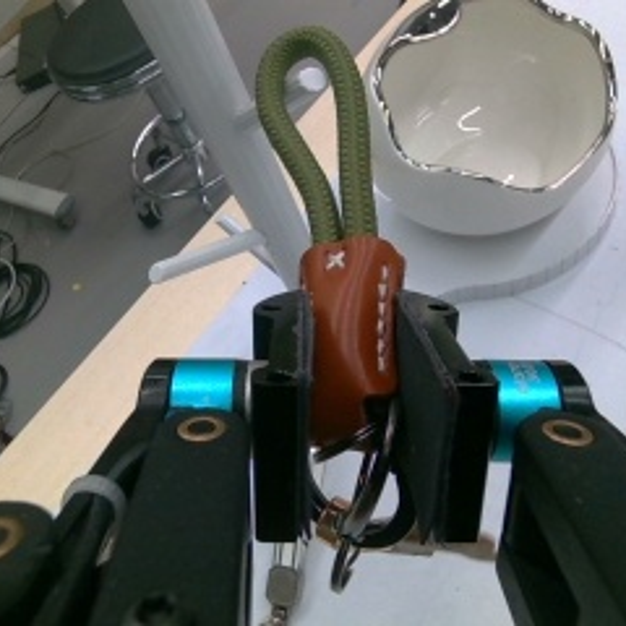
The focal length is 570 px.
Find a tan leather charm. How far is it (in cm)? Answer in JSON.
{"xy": [353, 267], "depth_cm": 9.7}
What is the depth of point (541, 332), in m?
0.312
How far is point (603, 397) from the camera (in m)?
0.284
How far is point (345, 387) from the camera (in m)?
0.092
